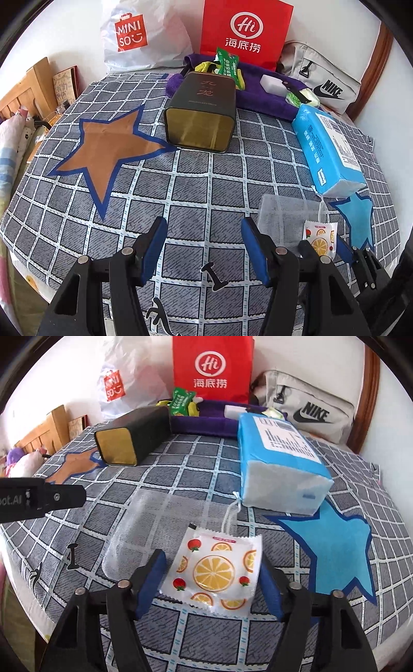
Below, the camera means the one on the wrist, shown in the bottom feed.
Less than 0.086 m from the camera: is that where the sachet @ 215,571 is? (Y/N)
N
Tell me how far into the scene the tissue pack @ 279,460 sits, measured from the camera.
0.119 m
What is the depth value of the spot at 269,388?
0.335 m
Relative to the camera, is the spot at 87,554 nearer than the tin @ 129,439? (Y/N)
Y
